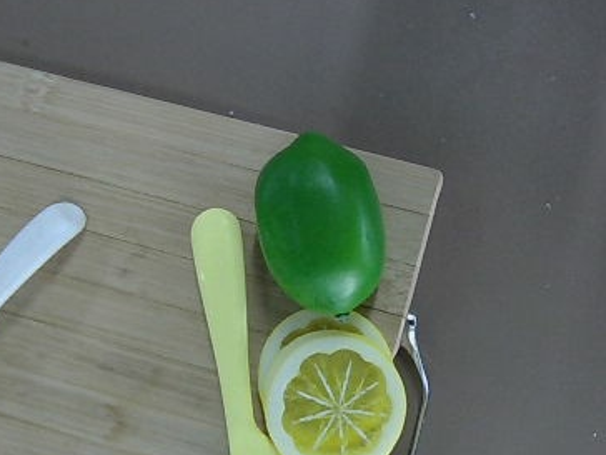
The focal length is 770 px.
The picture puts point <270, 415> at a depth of 0.315 metres.
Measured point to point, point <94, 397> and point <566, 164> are 0.233 metres apart.
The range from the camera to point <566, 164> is 0.336 metres.
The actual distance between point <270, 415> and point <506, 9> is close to 0.207 metres.
